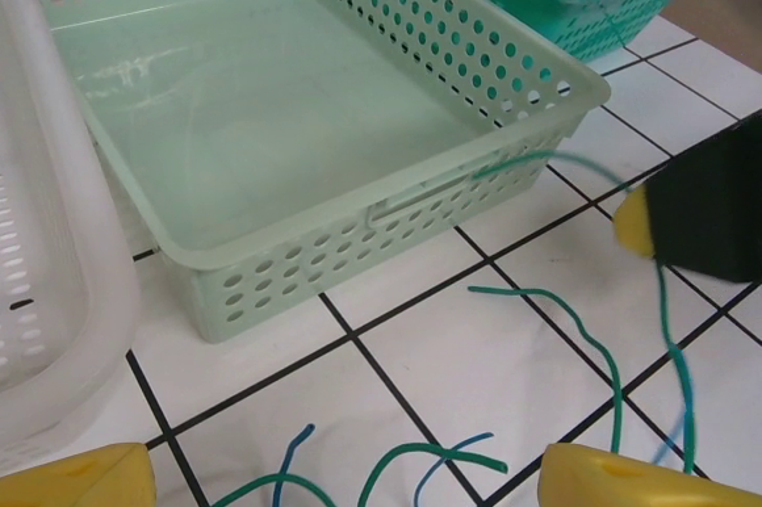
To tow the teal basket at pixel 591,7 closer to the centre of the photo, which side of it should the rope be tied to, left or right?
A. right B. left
B. left
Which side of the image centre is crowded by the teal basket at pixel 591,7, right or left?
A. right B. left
A. right
